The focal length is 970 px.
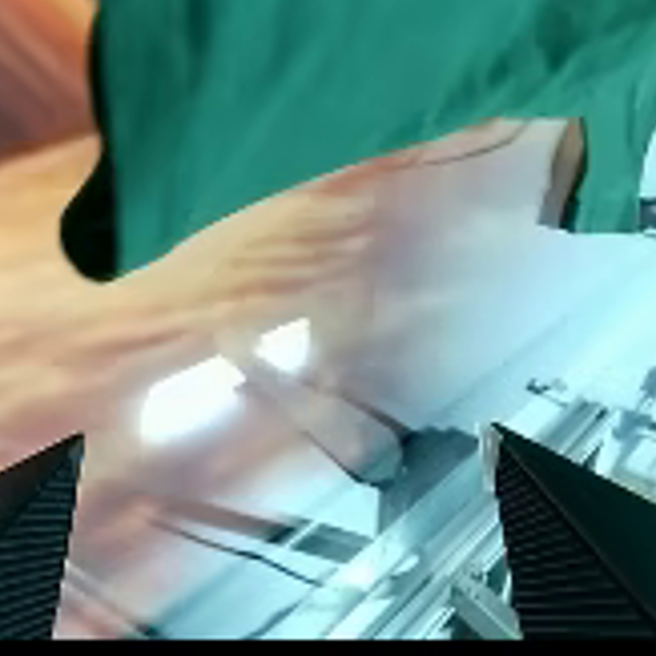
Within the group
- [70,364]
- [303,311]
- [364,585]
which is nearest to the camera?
[70,364]

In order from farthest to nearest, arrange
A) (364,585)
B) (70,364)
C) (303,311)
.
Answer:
1. (364,585)
2. (303,311)
3. (70,364)

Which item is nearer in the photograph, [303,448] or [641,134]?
[303,448]

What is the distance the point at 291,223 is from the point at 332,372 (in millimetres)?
95

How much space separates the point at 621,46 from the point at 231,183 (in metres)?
0.249

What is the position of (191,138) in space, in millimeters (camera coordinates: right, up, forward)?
(-39, 54, 275)

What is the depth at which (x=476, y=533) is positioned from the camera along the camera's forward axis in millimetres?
708

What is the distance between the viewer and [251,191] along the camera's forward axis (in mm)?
311

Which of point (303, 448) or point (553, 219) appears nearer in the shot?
point (303, 448)

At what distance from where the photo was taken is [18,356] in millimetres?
253

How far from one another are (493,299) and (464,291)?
0.172ft

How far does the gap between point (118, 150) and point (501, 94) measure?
21.7 cm

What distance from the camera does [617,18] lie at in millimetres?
455

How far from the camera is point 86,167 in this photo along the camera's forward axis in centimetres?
24.9

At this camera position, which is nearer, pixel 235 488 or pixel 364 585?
pixel 235 488

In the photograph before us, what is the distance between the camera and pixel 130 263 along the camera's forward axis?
276 mm

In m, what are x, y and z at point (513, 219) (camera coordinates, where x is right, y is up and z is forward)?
(0.105, 0.062, 0.554)

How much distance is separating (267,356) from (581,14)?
220mm

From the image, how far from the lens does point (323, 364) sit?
0.413m

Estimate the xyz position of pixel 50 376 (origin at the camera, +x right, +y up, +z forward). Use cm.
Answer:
(-7.8, -1.4, 26.7)

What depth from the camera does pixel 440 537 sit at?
635 mm

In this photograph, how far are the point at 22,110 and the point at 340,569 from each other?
0.340 metres

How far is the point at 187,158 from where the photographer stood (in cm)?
27.8
